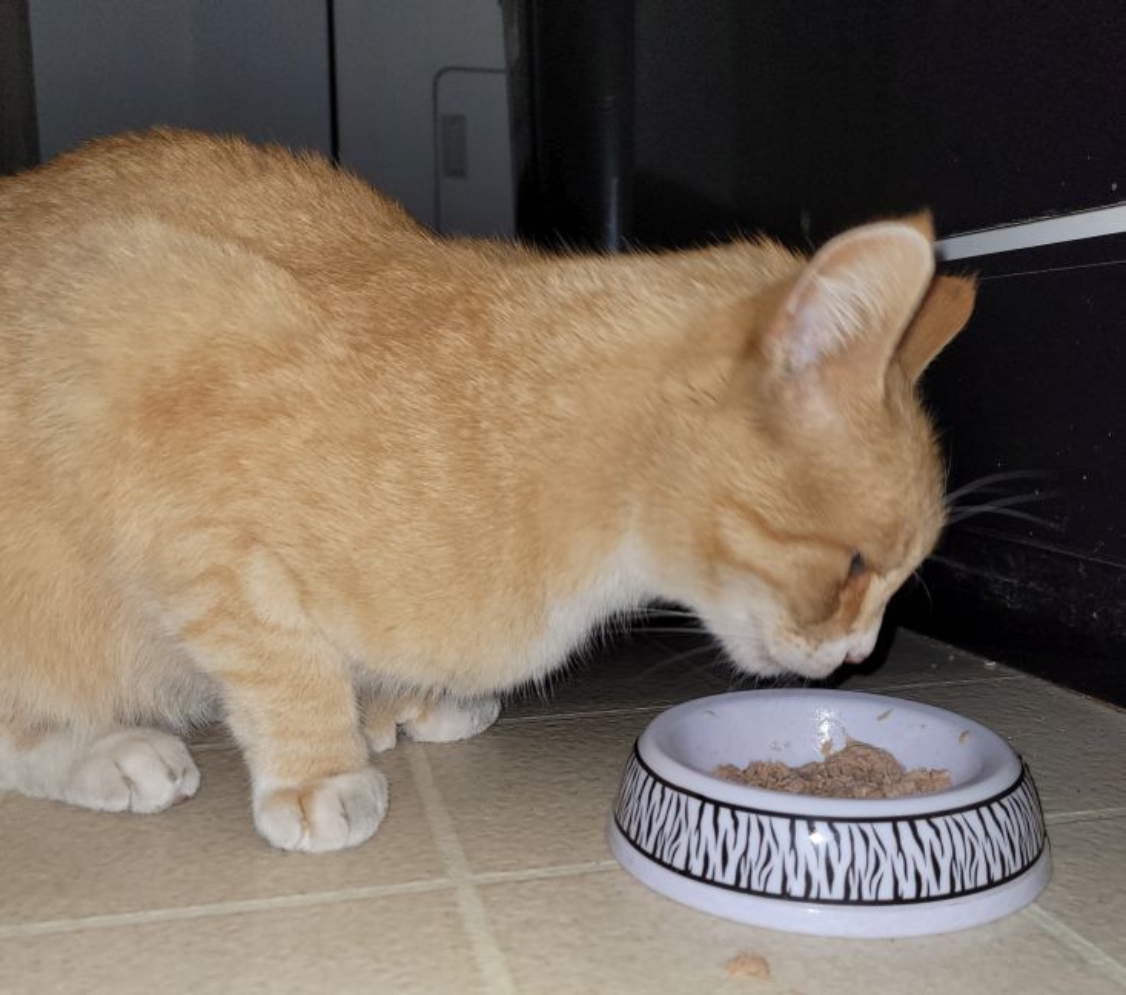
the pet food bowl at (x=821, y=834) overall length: 150 mm
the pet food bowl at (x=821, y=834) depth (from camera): 682 mm
